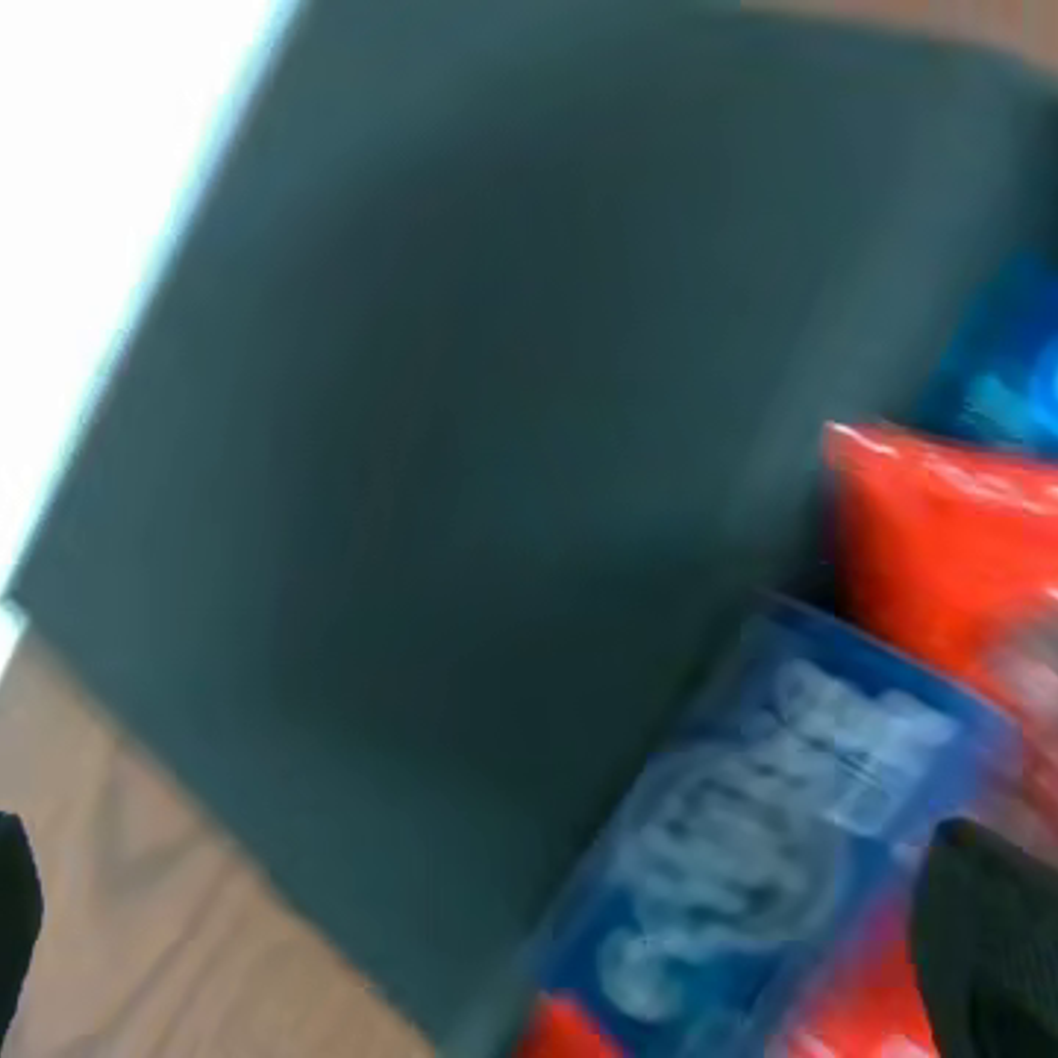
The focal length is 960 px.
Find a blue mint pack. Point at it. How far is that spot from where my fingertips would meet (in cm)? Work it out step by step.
Where the fingertips would meet: at (457, 869), depth ≈ 9.5 cm
Blue mint pack: at (833, 747), depth ≈ 15.5 cm
Ahead = object depth − fingertip depth = 15.5 − 9.5 = 6.0 cm
Right of the fingertips ≈ 6.1 cm
Down from the fingertips ≈ 0.2 cm
Total distance = √(ahead² + right² + down²) = √(6.0² + 6.1² + 0.2²) = 8.6 cm
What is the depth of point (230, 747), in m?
0.215
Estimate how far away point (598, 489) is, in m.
0.183
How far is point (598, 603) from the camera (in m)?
0.178
